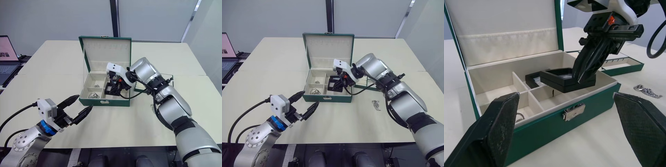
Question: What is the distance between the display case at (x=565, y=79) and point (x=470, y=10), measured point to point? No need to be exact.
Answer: 0.22 metres

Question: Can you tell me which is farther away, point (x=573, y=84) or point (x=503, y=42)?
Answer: point (x=503, y=42)

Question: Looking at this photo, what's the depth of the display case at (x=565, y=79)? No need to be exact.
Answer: 0.19 metres

